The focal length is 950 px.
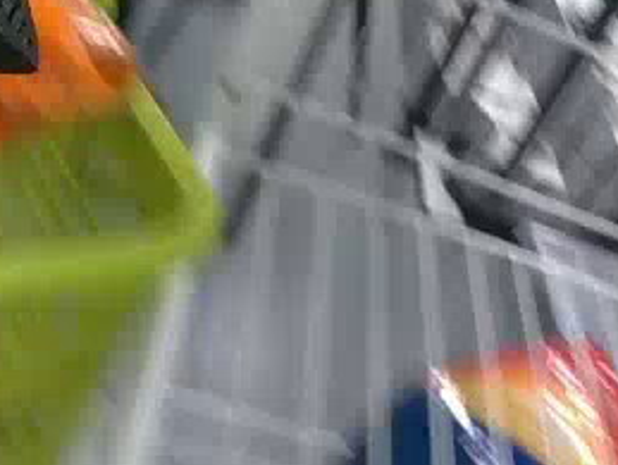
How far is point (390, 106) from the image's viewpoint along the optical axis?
8.801 feet

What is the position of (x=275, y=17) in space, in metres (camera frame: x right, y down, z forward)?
(-0.012, -0.085, 0.383)

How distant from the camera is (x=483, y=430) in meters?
0.375

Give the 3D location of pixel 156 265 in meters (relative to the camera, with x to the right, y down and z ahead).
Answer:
(-0.045, 0.010, 0.290)

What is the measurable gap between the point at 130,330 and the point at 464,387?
14.6 cm

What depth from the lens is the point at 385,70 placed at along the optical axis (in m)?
2.857

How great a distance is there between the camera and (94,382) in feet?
1.135

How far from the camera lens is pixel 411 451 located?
382mm

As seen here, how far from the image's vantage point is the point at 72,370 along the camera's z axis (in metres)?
0.332

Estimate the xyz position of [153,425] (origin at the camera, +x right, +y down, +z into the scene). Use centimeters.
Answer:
(-4.4, 5.6, 27.3)

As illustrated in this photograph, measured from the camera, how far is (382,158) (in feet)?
8.053

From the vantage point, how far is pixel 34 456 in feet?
1.192

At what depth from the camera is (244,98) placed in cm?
40.3
